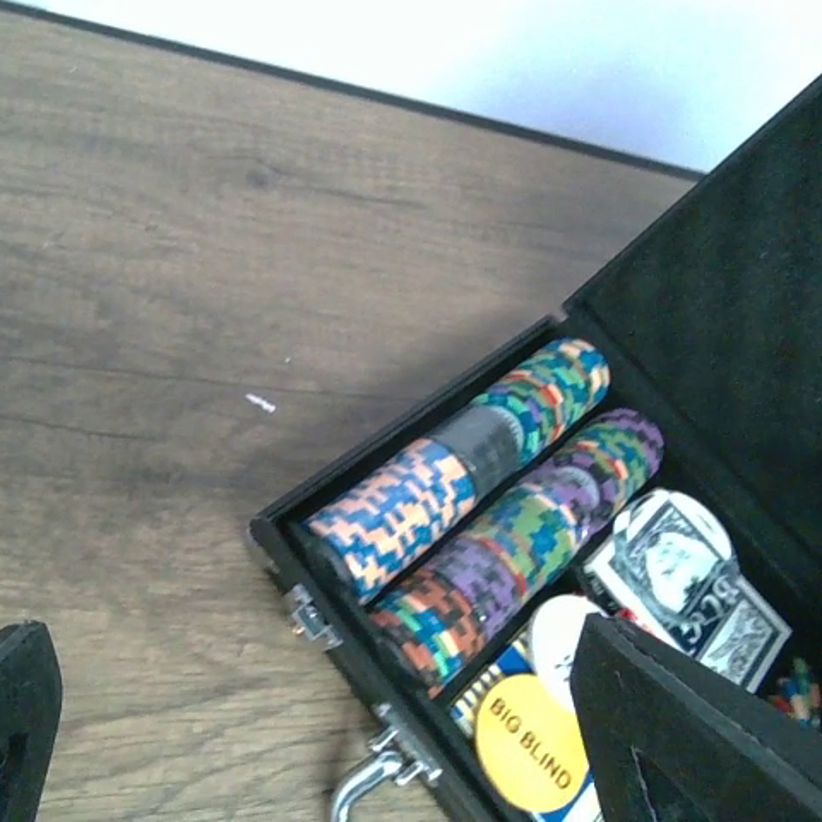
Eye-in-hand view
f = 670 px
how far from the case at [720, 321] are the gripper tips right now I estimate 0.307m.
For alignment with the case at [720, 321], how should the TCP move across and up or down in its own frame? Shift 0.194m to the right and 0.021m down.
